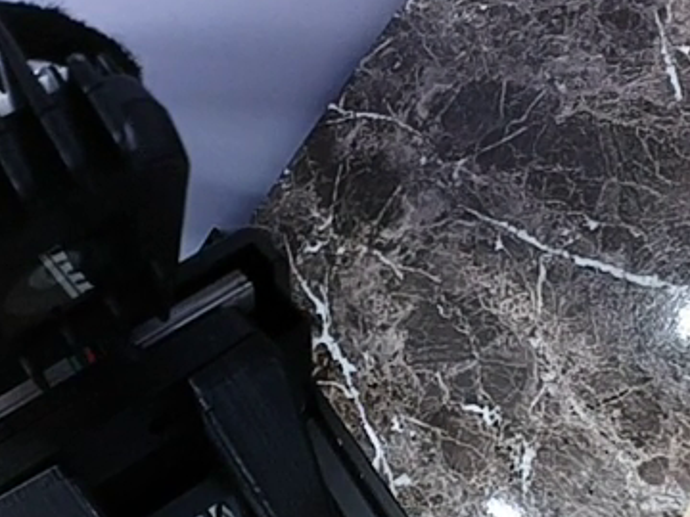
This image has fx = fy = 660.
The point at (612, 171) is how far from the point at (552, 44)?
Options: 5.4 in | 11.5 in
5.4 in
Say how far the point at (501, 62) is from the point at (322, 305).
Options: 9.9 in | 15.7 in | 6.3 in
9.9 in
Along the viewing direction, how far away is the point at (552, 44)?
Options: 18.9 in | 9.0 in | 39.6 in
18.9 in
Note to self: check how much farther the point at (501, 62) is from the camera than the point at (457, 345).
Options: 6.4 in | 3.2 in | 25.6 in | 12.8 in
3.2 in
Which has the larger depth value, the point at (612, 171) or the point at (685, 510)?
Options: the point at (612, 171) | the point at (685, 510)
the point at (612, 171)
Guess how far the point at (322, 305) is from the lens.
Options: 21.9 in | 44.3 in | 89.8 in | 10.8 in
21.9 in
